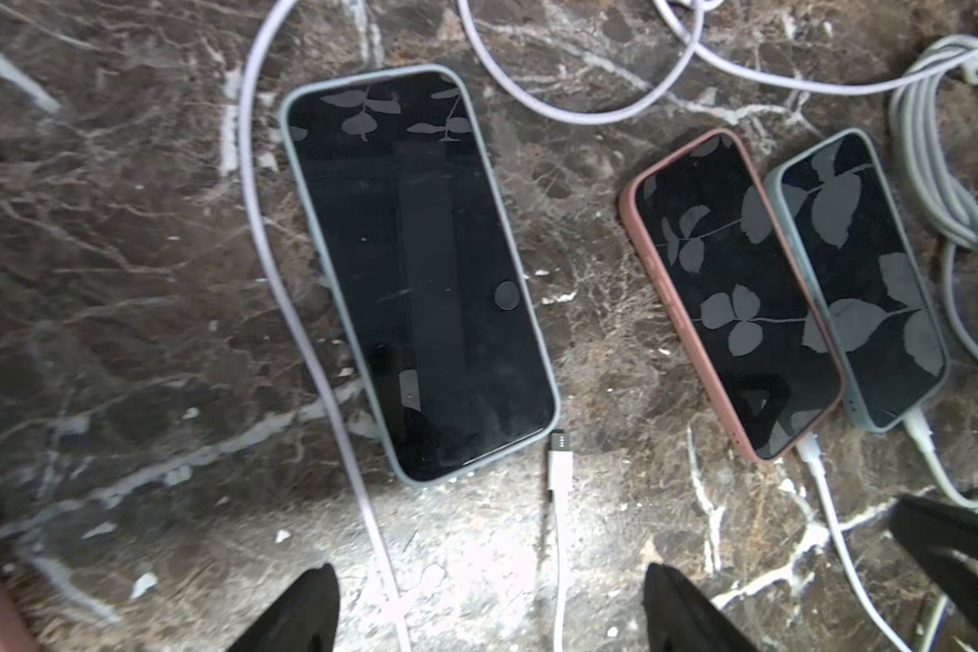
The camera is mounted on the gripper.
| the loose plug near 560,459 distance along gripper axis | 3.1 in. |
| the loose plug near 560,459 lateral offset from jaws | Right by 1.2 in. |
